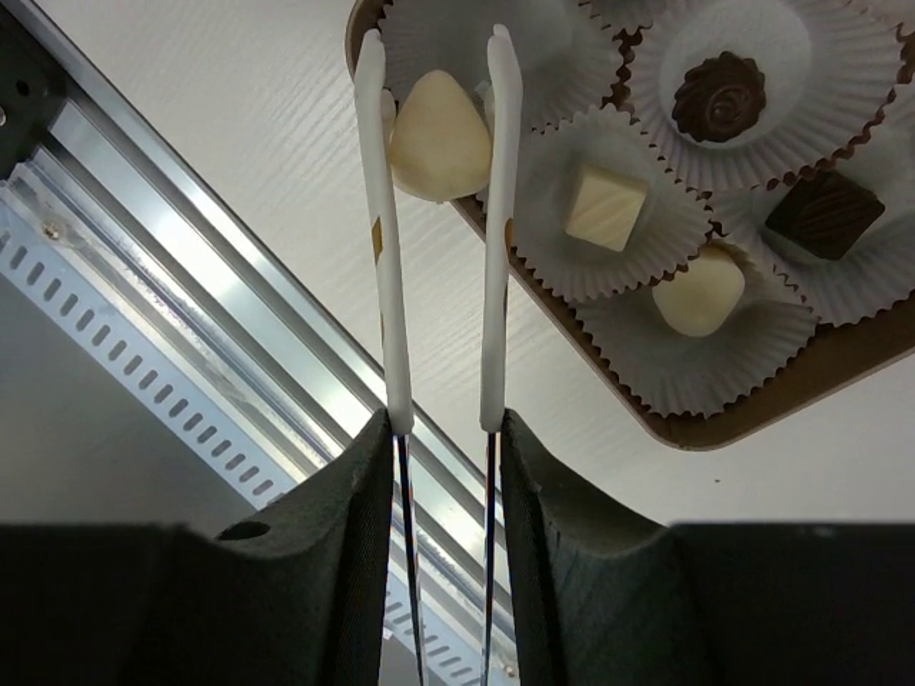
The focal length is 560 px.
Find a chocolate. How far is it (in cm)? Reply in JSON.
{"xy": [719, 100], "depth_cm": 18.3}
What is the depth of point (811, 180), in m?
0.191
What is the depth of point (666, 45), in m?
0.183
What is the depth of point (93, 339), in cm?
30.0
